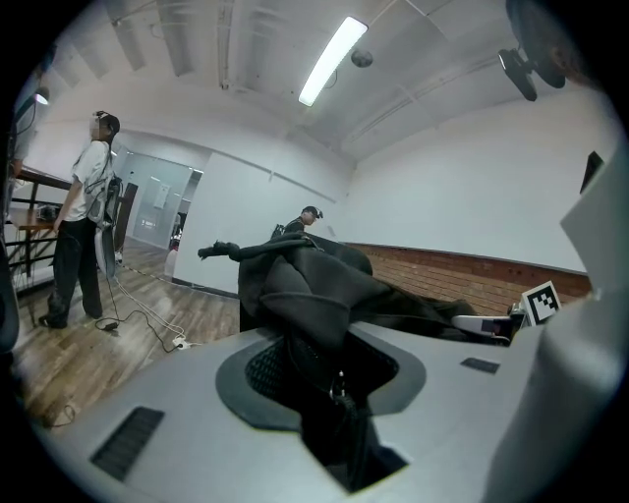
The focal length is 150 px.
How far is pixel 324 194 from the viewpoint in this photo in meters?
2.47

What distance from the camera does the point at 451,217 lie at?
3.324ft

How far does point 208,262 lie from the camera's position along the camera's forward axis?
1882 millimetres

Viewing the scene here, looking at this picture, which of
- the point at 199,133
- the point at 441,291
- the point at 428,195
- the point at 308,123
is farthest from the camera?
the point at 308,123

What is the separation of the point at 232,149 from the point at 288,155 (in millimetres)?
872

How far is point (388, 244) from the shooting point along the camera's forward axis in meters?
1.61

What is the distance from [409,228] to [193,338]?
235.1 cm

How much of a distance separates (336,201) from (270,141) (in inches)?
58.90

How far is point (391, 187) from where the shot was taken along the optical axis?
1730 millimetres

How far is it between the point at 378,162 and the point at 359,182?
18.77 inches

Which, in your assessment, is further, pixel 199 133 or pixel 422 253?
pixel 199 133

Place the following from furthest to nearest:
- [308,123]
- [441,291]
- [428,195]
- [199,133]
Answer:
[308,123], [199,133], [428,195], [441,291]

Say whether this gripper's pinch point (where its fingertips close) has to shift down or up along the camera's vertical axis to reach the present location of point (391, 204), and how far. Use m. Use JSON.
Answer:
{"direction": "up", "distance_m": 0.623}

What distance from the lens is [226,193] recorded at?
1.88 meters

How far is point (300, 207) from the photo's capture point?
7.662 feet

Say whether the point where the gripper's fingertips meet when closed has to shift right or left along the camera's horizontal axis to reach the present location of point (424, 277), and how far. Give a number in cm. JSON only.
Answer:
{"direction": "right", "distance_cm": 106.1}

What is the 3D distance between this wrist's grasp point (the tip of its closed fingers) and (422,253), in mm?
1639

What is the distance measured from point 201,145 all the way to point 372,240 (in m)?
2.81

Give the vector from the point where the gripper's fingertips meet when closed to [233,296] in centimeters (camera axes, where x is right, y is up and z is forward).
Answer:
(-125.7, -64.8, 195.7)

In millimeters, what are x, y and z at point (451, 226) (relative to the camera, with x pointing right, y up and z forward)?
(1183, 211, 1008)

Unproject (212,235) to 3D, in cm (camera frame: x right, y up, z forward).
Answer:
(-144.9, 22.1, 186.8)

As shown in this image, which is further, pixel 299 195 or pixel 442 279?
pixel 299 195

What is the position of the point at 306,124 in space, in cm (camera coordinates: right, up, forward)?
(-14.8, 219.7, 211.2)

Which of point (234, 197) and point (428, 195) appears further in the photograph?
point (234, 197)

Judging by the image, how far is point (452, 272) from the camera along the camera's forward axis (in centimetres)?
101.5

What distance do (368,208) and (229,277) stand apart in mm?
2287

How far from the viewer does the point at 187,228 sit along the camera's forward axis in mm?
1711
